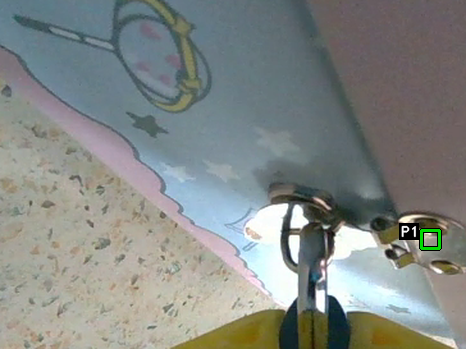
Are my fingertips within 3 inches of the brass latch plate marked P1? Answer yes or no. yes
